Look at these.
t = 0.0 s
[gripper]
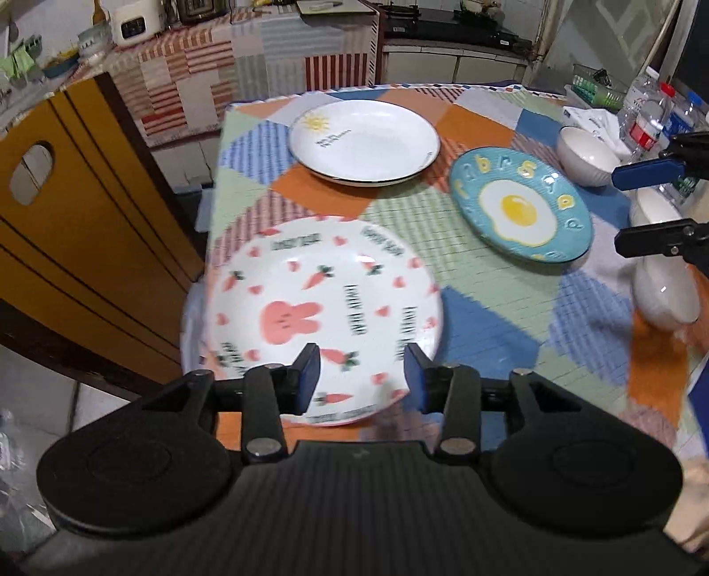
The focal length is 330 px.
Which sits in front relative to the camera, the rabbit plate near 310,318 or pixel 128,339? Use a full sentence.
Of the rabbit plate near 310,318 and pixel 128,339, the one in front from the camera's view is the rabbit plate near 310,318.
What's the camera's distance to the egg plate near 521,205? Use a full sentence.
The depth at the egg plate near 521,205 is 40.0 centimetres.
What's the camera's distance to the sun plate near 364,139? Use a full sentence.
The distance from the camera to the sun plate near 364,139 is 47.2 centimetres.
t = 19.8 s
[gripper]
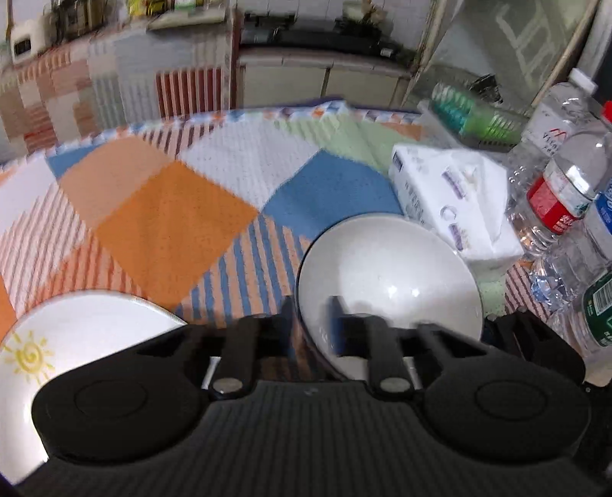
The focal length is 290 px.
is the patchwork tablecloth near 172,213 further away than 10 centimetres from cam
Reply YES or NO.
YES
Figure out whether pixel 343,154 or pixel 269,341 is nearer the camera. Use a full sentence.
Of pixel 343,154 and pixel 269,341, the one nearer the lens is pixel 269,341.
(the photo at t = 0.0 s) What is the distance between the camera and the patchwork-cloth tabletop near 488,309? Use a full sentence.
The range from the camera to the patchwork-cloth tabletop near 488,309 is 32.6 centimetres.
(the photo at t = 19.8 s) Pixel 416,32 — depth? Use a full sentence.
Seen from the camera, pixel 416,32 lies at a depth of 104.6 centimetres.
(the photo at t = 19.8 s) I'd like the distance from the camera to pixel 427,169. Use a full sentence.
From where the picture was taken, pixel 427,169 is about 25.5 centimetres away.
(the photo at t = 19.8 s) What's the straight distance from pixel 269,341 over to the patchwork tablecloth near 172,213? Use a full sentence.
Pixel 269,341 and the patchwork tablecloth near 172,213 sit about 20.4 centimetres from each other.
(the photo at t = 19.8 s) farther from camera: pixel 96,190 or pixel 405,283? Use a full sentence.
Comparing pixel 96,190 with pixel 405,283, the object at greater depth is pixel 96,190.
